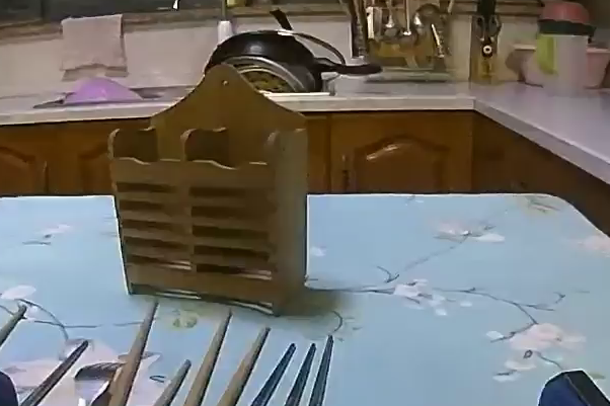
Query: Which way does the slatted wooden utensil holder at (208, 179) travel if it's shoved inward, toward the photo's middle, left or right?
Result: right
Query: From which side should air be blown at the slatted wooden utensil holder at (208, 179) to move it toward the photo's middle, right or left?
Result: left
